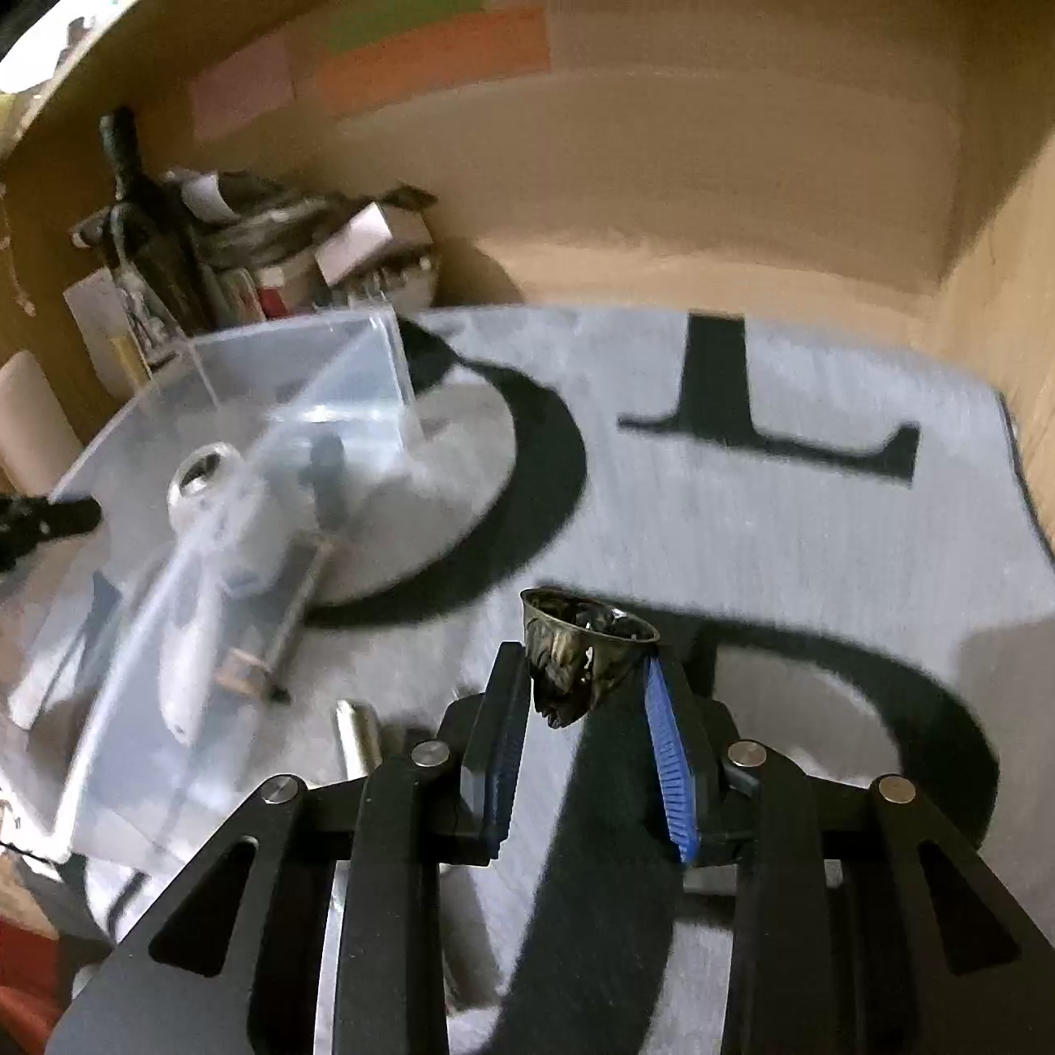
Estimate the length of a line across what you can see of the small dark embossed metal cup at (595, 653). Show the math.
Actual size ≈ 3.0 cm
Edges: (529, 659), (653, 648)
Apparent size = √((653 - 529)² + (659 - 648)²) = 124 px
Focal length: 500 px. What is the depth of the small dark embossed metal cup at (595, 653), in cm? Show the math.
Depth = focal length × actual size / apparent size = 500 × 3.0 / 124 = 12.1 cm
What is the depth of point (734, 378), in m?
0.28
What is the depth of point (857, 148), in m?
0.24
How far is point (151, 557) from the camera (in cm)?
21.3
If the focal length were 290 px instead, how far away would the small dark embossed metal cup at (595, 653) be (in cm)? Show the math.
Depth = focal length × actual size / apparent size = 290 × 3.0 / 124 = 7.0 cm
